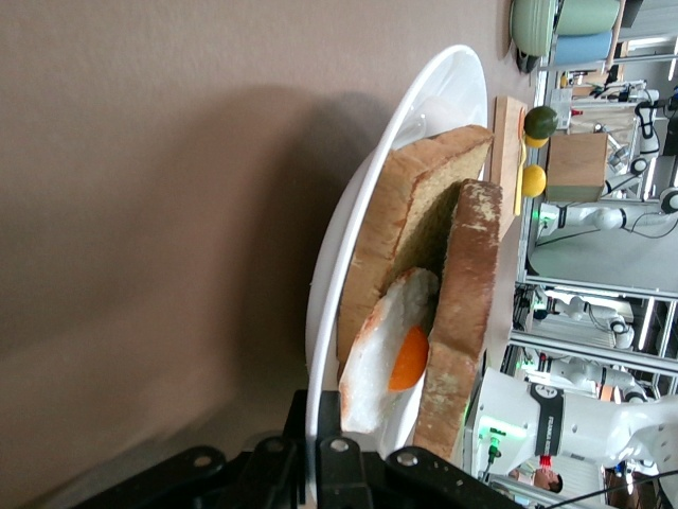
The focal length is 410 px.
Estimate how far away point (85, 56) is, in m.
0.092
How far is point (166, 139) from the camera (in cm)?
11.3
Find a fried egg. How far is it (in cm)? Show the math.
Position in the image: (387, 351)
Endpoints: (361, 434), (418, 268)
Size in pixels = √((418 − 361)² + (434 − 268)²) = 176 px
True size ≈ 8.0 cm
Depth = focal length × true size / size in pixels = 410 × 8.0 / 176 = 18.6 cm
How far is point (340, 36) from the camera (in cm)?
18.9
